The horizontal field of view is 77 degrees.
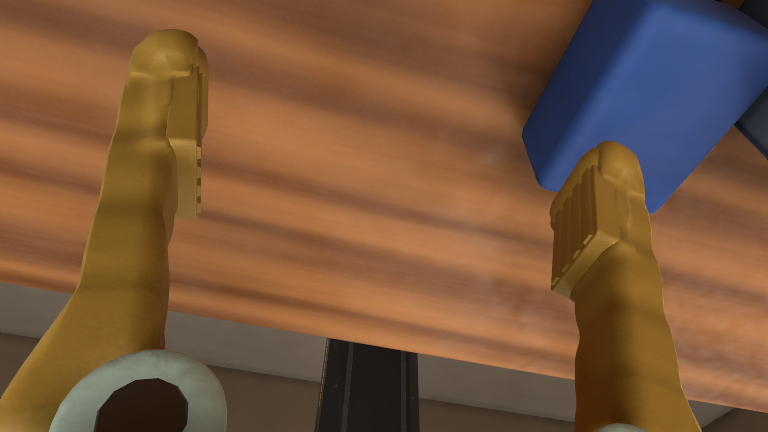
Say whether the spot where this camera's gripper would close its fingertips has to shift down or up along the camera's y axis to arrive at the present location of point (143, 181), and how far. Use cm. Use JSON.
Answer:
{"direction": "down", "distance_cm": 1.7}

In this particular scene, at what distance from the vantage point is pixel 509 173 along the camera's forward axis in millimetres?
236

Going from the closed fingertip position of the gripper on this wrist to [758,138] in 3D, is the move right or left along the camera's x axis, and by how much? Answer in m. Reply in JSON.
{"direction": "right", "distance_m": 0.123}

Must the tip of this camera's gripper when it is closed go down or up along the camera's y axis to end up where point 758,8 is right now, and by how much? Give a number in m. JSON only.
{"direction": "up", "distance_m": 0.051}

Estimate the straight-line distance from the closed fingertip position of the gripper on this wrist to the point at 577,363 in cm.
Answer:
7.3

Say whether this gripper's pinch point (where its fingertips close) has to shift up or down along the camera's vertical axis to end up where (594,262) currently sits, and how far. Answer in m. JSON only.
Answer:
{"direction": "down", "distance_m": 0.034}

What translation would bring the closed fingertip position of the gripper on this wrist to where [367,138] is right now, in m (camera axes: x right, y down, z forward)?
(-0.011, -0.013, 0.091)

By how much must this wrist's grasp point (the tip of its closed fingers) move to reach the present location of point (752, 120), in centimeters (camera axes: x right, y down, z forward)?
(12.3, -1.0, 3.2)

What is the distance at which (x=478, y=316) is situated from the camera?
31.4 centimetres

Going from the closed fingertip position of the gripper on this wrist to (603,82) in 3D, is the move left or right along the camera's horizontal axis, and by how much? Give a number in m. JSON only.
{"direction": "right", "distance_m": 0.070}

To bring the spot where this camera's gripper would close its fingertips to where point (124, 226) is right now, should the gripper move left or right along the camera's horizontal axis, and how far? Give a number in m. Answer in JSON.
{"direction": "left", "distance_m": 0.044}

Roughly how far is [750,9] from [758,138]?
2.01 inches

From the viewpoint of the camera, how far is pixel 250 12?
0.616 ft

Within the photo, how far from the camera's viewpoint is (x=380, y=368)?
59.4 centimetres

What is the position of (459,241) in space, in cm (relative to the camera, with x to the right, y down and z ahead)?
(4.2, 1.4, 26.8)

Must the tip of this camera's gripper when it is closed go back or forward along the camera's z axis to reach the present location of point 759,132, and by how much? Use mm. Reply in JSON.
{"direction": "forward", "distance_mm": 28}

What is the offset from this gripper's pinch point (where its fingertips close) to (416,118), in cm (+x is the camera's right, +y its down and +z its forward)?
(1.1, -2.1, 8.3)

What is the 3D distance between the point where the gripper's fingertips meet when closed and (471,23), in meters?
0.082
